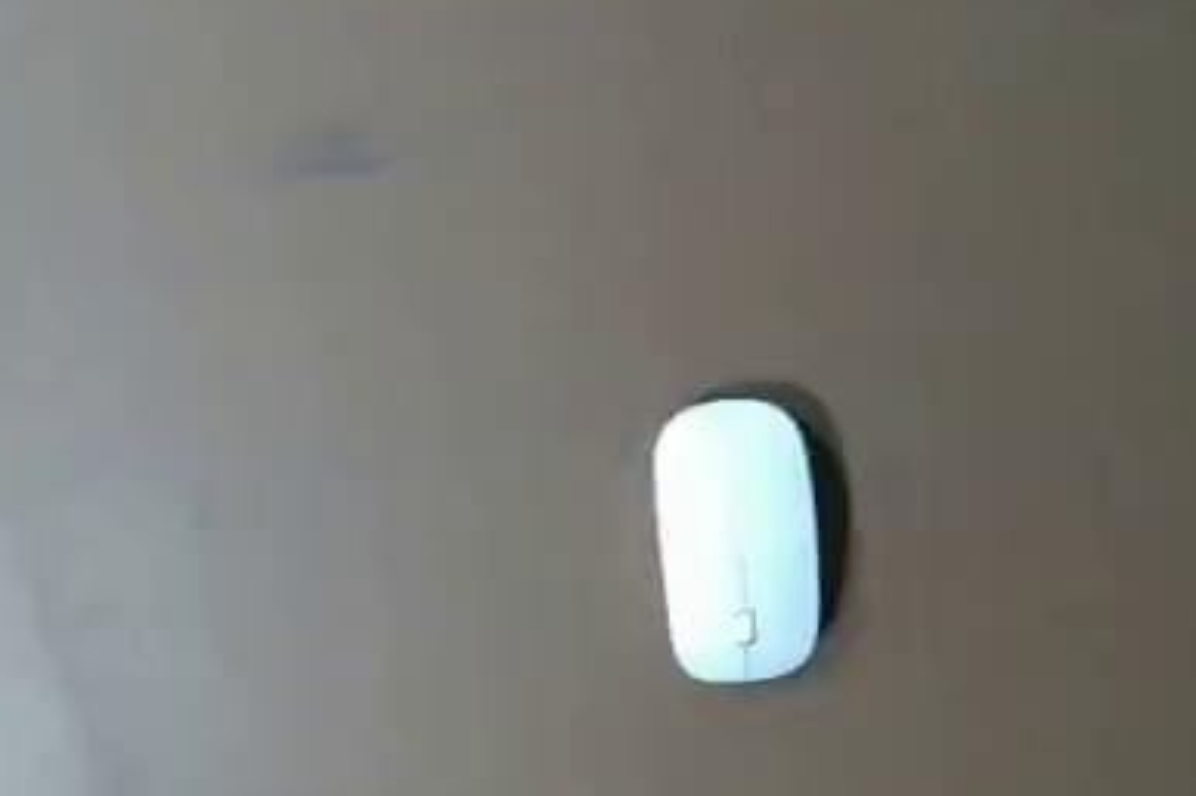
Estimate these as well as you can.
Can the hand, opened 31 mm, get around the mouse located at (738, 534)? No.
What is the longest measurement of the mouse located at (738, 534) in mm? Looks like 114 mm.
